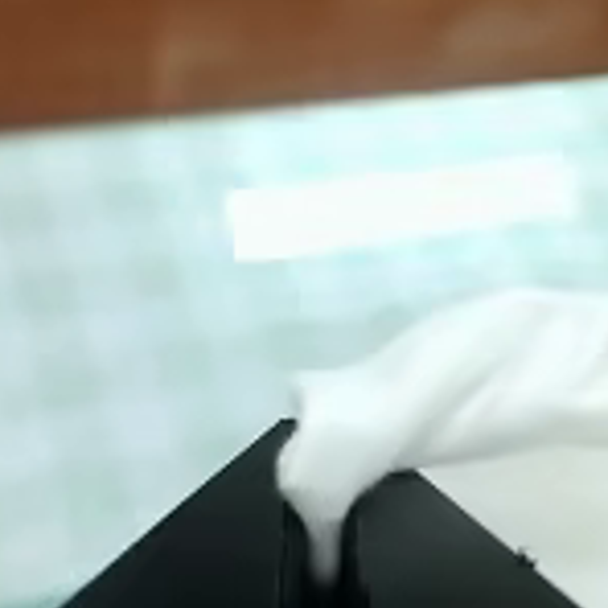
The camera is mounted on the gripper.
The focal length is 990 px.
Q: Give me the range from the camera to pixel (388, 182). (Unit: mm)
A: 796mm
Q: Find the depth of pixel (34, 400). (Unit: mm)
A: 630mm
Q: Can you tell if pixel (170, 482) is more than 1100mm away from the camera? (Y/N)
A: N
Q: Determine whether pixel (421, 211) is located at a distance greater than 370mm from the camera. (Y/N)
A: Y
Q: How far does the camera sit from pixel (174, 388) (mm)?
A: 657mm
